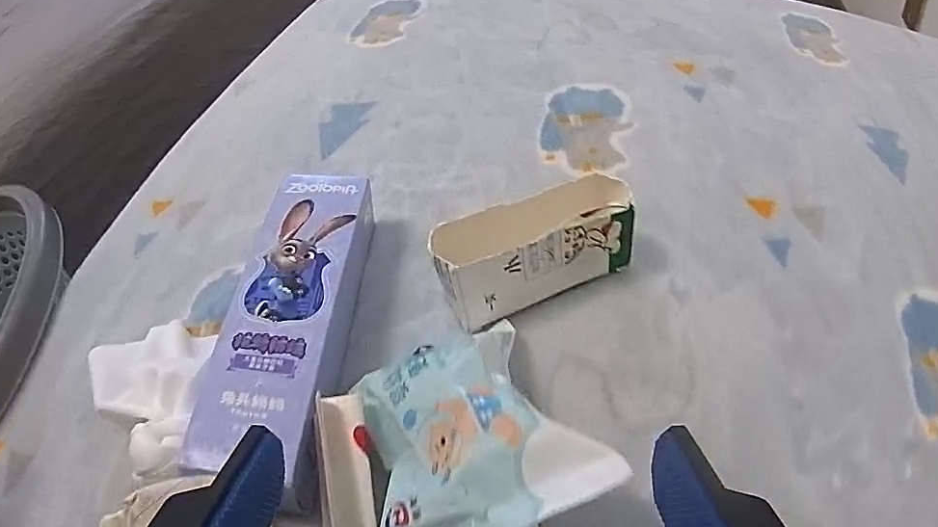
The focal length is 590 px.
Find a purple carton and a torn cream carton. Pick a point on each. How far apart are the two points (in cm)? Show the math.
Purple carton: pixel (280, 347), depth ≈ 21.4 cm
Torn cream carton: pixel (499, 260), depth ≈ 22.9 cm
Gap in the image plane ≈ 8.9 cm
Depth gap = 22.9 - 21.4 = 1.5 cm
Distance = √(gap in the image plane² + depth gap²) = √(8.9² + 1.5²) = 9.0 cm
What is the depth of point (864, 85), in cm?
34.0
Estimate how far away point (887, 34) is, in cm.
39.0
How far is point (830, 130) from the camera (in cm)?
31.1
